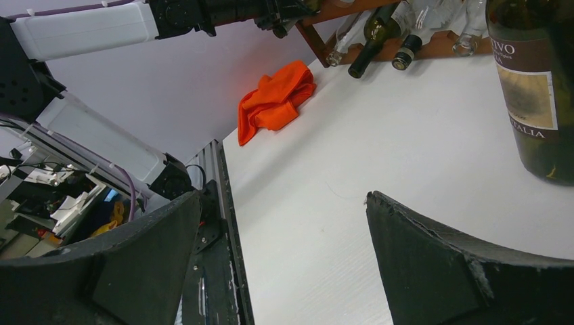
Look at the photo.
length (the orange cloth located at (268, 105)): 211 mm
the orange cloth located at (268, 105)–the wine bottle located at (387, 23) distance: 305 mm
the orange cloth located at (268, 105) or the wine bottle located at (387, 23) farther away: the orange cloth
